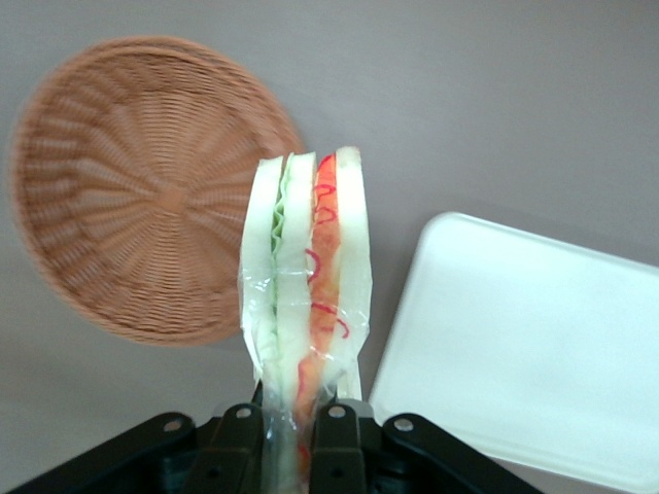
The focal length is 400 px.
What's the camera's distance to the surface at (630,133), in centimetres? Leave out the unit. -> 40.7
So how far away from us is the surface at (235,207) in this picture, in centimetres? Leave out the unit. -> 41.9
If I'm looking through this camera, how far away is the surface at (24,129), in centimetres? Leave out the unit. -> 36.9
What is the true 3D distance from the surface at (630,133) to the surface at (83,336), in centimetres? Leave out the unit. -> 63.9
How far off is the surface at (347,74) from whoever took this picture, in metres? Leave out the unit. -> 0.403
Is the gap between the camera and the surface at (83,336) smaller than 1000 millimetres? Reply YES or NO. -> YES
